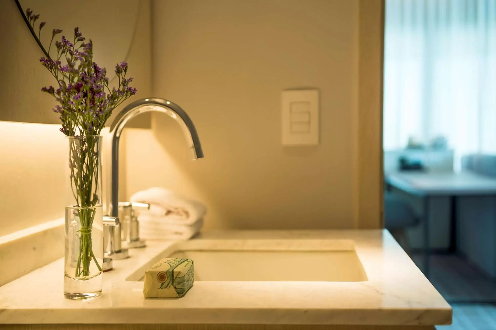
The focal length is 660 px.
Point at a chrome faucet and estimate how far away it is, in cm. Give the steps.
Position in the image: (114, 160)
Edges: (105, 255), (164, 99)
Size in pixels = sqrt((164 - 105)**2 + (255 - 99)**2) = 167 px
Physical size ~ 25.7 cm
Depth = focal length * physical size / size in pixels = 660 * 25.7 / 167 = 101.6 cm
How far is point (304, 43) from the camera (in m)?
1.264
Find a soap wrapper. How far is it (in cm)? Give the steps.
Position in the image: (169, 278)
Edges: (143, 290), (194, 267)
Size in pixels = sqrt((194 - 143)**2 + (290 - 267)**2) = 56 px
Physical size ~ 7.3 cm
Depth = focal length * physical size / size in pixels = 660 * 7.3 / 56 = 86.0 cm
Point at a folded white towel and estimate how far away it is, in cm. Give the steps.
Position in the image: (169, 207)
Edges: (131, 197), (204, 215)
Size in pixels = sqrt((204 - 131)**2 + (215 - 197)**2) = 75 px
Physical size ~ 12.9 cm
Depth = focal length * physical size / size in pixels = 660 * 12.9 / 75 = 113.5 cm
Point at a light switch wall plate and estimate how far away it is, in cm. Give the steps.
Position in the image: (300, 117)
Edges: (299, 145), (300, 89)
Size in pixels = sqrt((300 - 299)**2 + (145 - 89)**2) = 56 px
Physical size ~ 10.6 cm
Depth = focal length * physical size / size in pixels = 660 * 10.6 / 56 = 124.9 cm
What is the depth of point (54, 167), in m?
1.063
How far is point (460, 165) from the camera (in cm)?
170.1
